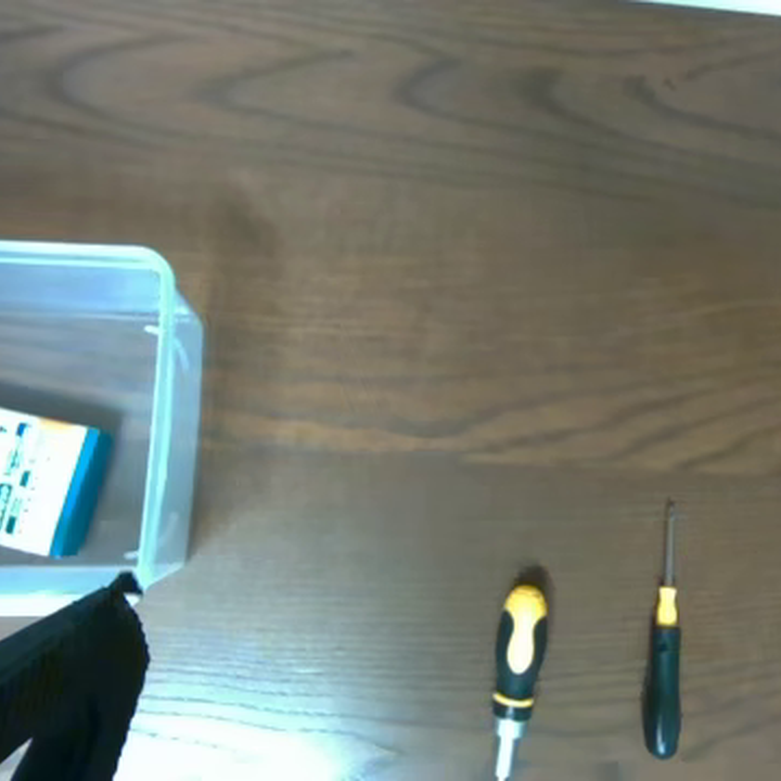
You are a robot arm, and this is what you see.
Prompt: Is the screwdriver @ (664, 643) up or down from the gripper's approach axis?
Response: down

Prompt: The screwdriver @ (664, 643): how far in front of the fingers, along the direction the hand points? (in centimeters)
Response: 25.8cm

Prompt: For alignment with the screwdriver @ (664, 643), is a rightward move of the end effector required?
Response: yes

